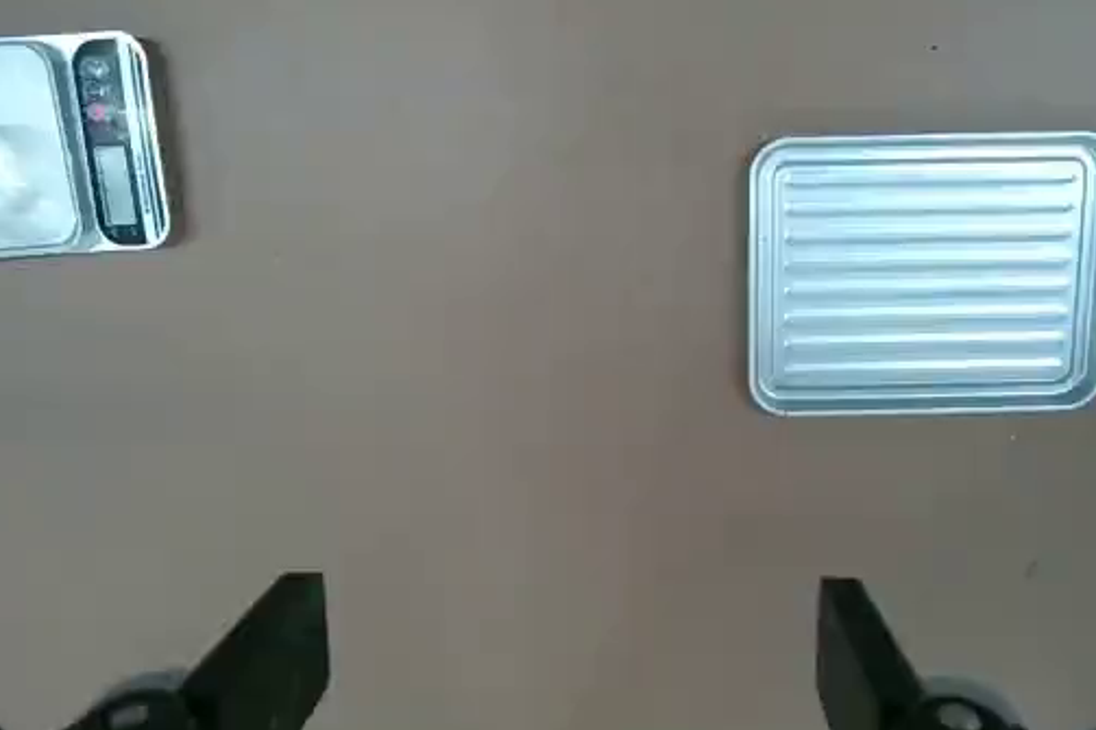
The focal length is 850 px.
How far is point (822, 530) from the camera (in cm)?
64.3
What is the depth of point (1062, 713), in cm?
66.8
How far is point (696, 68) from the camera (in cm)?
58.3
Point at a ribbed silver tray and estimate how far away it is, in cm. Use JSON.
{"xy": [931, 271], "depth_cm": 60.4}
